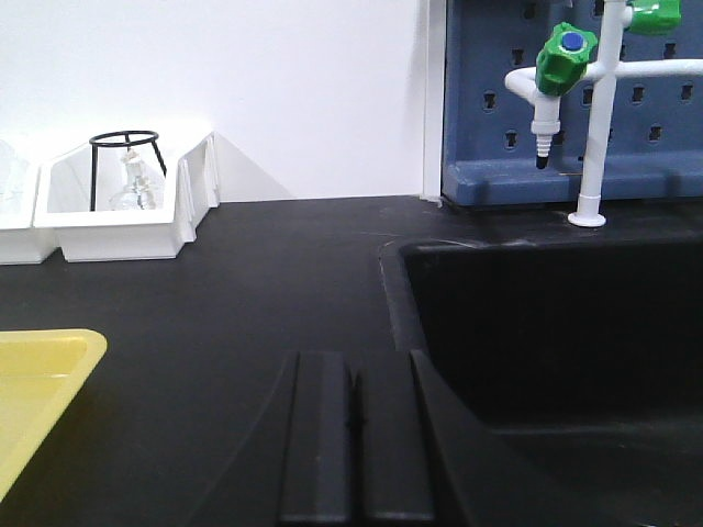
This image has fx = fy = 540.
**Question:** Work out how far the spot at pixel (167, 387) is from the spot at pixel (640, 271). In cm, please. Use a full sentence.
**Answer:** The Euclidean distance from the spot at pixel (167, 387) to the spot at pixel (640, 271) measures 53.8 centimetres.

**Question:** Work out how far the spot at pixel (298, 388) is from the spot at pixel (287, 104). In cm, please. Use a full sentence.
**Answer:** The Euclidean distance from the spot at pixel (298, 388) to the spot at pixel (287, 104) measures 73.5 centimetres.

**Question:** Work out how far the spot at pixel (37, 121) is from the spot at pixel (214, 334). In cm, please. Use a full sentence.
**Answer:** The Euclidean distance from the spot at pixel (37, 121) to the spot at pixel (214, 334) measures 52.1 centimetres.

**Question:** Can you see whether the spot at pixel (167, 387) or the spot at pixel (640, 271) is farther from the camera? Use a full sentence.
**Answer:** Of the spot at pixel (167, 387) and the spot at pixel (640, 271), the more remote from the camera is the spot at pixel (640, 271).

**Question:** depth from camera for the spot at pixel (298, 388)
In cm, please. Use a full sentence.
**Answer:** From where the picture was taken, the spot at pixel (298, 388) is about 9.9 centimetres away.

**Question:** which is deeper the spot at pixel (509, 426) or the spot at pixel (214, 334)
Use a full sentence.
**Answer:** Between the spot at pixel (509, 426) and the spot at pixel (214, 334), the greater distance from the camera belongs to the spot at pixel (509, 426).

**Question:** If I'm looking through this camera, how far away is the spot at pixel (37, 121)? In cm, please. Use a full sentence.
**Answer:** From the look of it, the spot at pixel (37, 121) is 79.1 centimetres from the camera.

